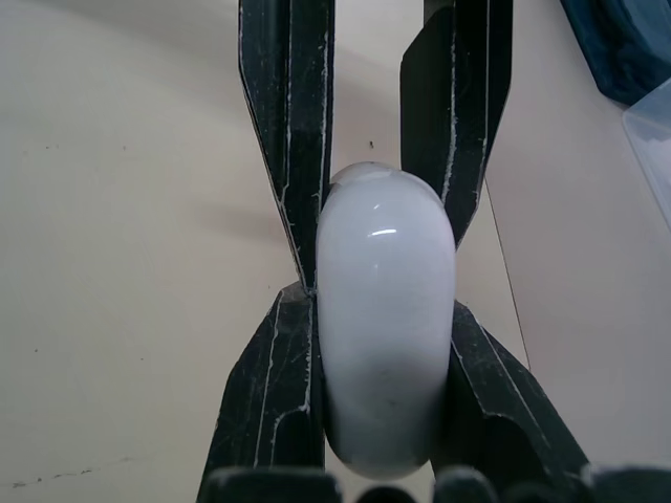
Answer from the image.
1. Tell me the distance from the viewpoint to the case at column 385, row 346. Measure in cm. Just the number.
6.0
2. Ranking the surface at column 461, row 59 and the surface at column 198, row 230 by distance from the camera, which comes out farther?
surface at column 198, row 230
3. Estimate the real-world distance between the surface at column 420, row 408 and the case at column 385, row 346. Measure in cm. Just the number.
1.2
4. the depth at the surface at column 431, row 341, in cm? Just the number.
6.2
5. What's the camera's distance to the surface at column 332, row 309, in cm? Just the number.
6.3
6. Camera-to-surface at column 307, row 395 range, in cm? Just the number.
5.7
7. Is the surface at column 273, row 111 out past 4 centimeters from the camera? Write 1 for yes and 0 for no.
1
